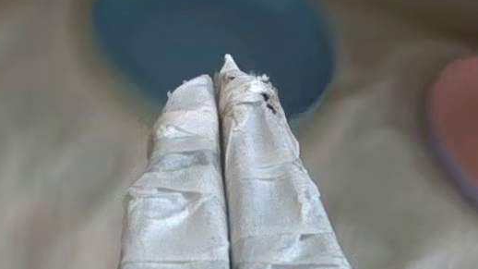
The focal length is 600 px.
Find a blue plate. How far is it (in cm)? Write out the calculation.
Position in the image: (200, 1)
Edges: (93, 11), (331, 40)
Span in pixels = √((331 - 93)² + (40 - 11)²) = 240 px
Actual span ≈ 19.0 cm
Distance = focal length × actual span / span in pixels = 600 × 19.0 / 240 = 47.5 cm
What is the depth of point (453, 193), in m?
0.436
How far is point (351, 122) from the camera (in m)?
0.456
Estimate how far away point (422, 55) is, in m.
0.536
